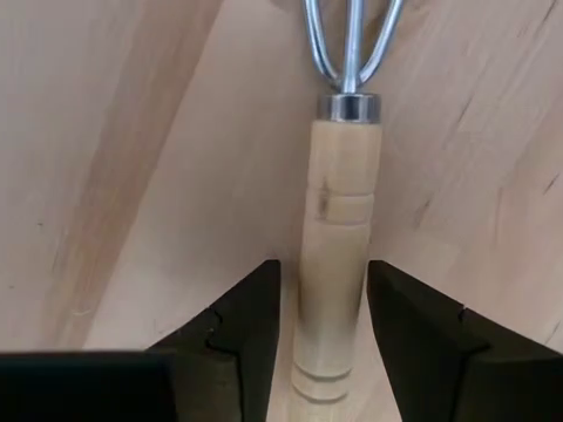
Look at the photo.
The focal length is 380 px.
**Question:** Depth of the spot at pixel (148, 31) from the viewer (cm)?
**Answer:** Approximately 8.4 cm.

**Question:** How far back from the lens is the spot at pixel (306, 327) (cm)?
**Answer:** Approximately 10.2 cm.

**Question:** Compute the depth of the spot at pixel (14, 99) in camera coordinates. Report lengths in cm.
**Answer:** Approximately 8.4 cm.

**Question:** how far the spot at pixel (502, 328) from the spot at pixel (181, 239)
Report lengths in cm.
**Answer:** Approximately 7.5 cm.

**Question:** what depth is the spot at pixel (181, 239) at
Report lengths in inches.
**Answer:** Approximately 3.9 in.

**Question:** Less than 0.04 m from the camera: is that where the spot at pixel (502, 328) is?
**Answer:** No.

